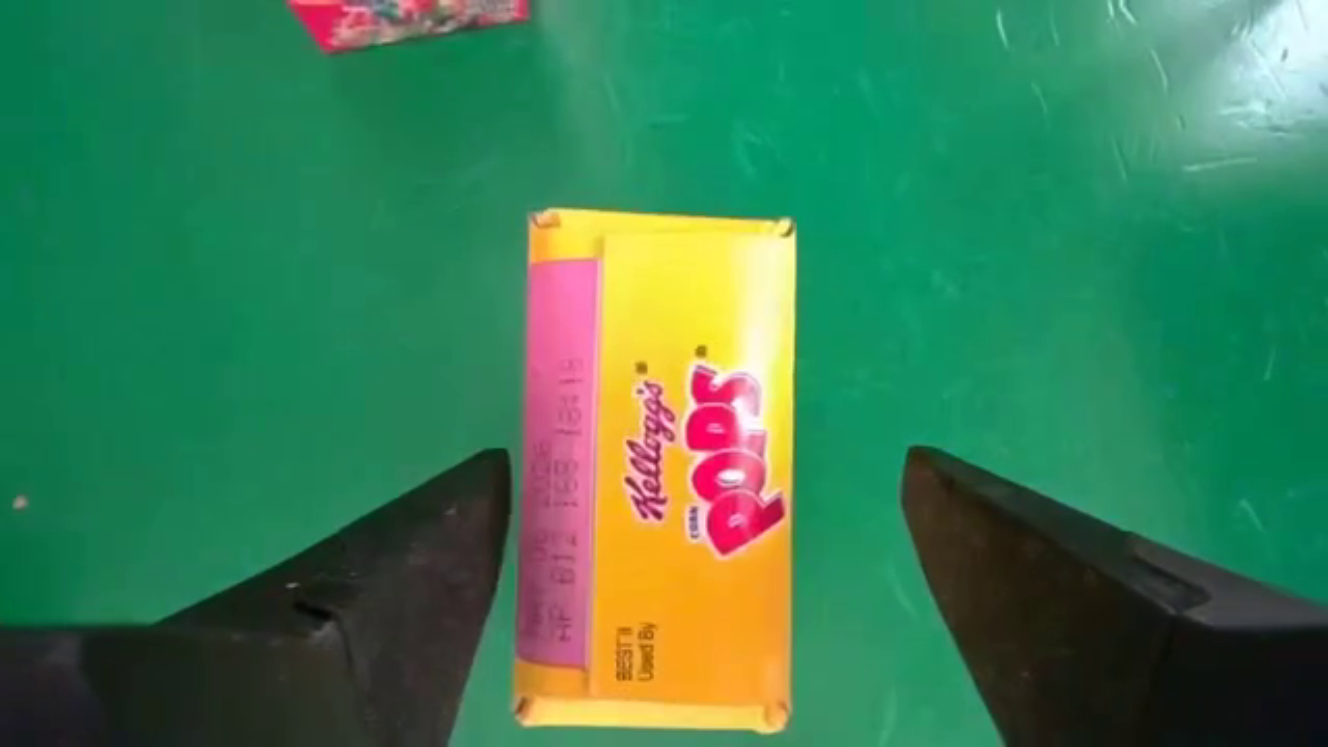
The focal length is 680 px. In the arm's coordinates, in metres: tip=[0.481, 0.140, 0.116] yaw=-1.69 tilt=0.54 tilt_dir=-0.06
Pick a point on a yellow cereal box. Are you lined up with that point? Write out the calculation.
Yellow cereal box: at (656, 478)
Where the gripper would land: (726, 486)
Error right in the picture ≈ -0.010 m
Error up in the picture ≈ 0.001 m
Picture right, in the arm's axes = (cos(yaw), sin(yaw)) = (cos(-1.69), sin(-1.69)) = (-0.119, -0.993)
Picture up, in the arm's axes = (-sin(yaw), cos(yaw)) = (0.993, -0.119)
Move = error right × picture right + error up × picture up = -0.010 × (-0.119, -0.993) + 0.001 × (0.993, -0.119) = (0.002, 0.010) m
Goal = tip + move = (0.481, 0.140) + (0.002, 0.010) = (0.483, 0.150) m
Distance to move = √(0.002² + 0.010²) = 0.010 m
Lined up (within 0.02 m)? 0.010 < 0.02, so yes
